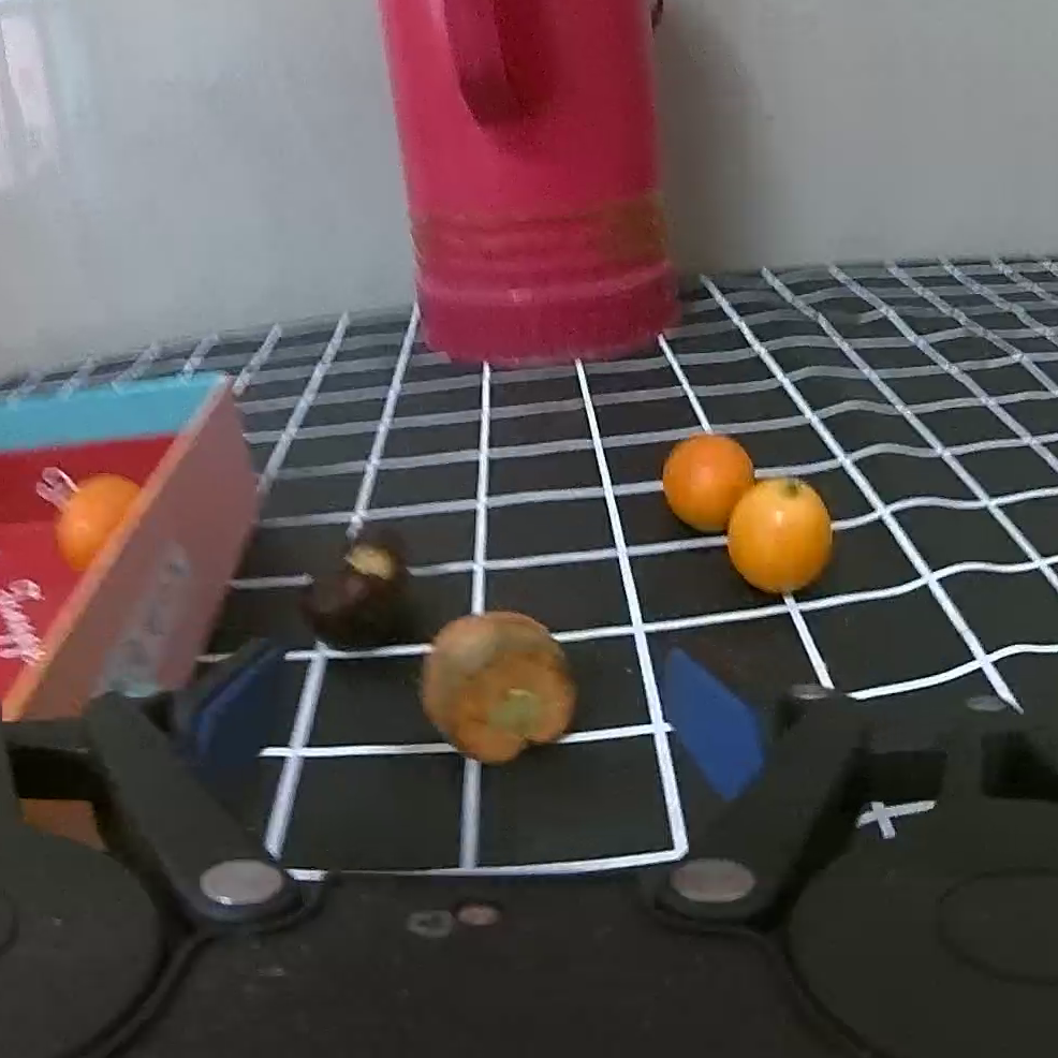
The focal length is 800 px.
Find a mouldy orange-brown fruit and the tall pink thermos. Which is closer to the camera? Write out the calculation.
Mouldy orange-brown fruit: at (497, 686), depth ≈ 17.5 cm
Tall pink thermos: at (527, 58), depth ≈ 32.7 cm
Compare the depths: 17.5 < 32.7
Closer: mouldy orange-brown fruit
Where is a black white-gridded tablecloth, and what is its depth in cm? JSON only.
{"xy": [983, 487], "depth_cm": 25.3}
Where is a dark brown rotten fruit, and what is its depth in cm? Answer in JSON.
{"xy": [359, 600], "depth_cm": 21.4}
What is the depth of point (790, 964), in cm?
4.9
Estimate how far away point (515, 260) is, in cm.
38.1
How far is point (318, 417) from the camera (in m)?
0.38
